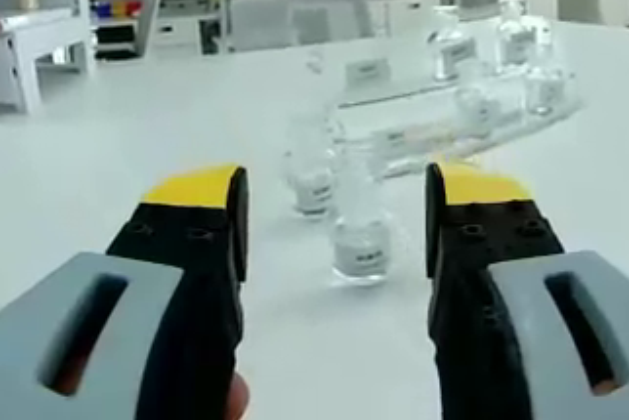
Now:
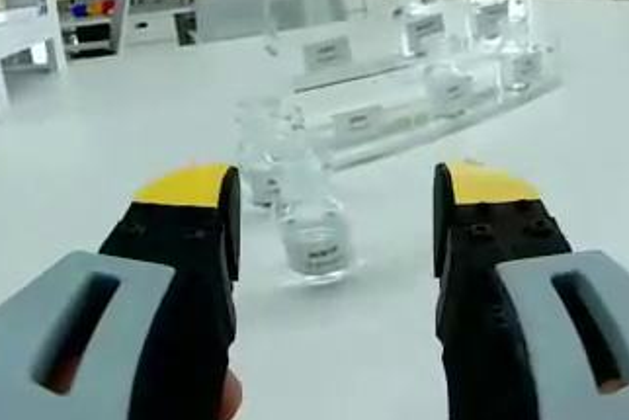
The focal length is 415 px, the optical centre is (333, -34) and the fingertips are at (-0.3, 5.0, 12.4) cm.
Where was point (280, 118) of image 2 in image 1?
[325, 131]
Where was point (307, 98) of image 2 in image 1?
[349, 114]
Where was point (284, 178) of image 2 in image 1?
[338, 189]
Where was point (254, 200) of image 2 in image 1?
[298, 207]
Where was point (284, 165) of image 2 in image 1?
[338, 176]
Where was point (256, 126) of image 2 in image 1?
[307, 139]
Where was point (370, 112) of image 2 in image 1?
[406, 129]
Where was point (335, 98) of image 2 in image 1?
[374, 115]
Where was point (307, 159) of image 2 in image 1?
[354, 171]
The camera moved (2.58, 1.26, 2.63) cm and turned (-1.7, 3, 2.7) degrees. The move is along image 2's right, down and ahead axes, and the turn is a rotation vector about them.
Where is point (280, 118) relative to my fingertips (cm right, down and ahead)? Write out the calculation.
Match in image 1: (325, 131)
Lens distortion: too large to triangulate
Estimated depth ≈ 30.2 cm
Right of the camera ≈ -4.1 cm
Down from the camera ≈ 11.7 cm
From the fingertips = (right, down, depth) - fingertips = (-4.1, 11.7, 30.2) - (-0.3, 5.0, 12.4) = (-3.8, 6.7, 17.8) cm
Would the fingertips close on that exact spot? no
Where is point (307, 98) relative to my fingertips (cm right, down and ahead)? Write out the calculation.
Match in image 1: (349, 114)
Lens distortion: too large to triangulate
Estimated depth ≈ 38.1 cm
Right of the camera ≈ -2.5 cm
Down from the camera ≈ 12.6 cm
From the fingertips = (right, down, depth) - fingertips = (-2.5, 12.6, 38.1) - (-0.3, 5.0, 12.4) = (-2.2, 7.6, 25.7) cm
Would the fingertips close on that exact spot? no
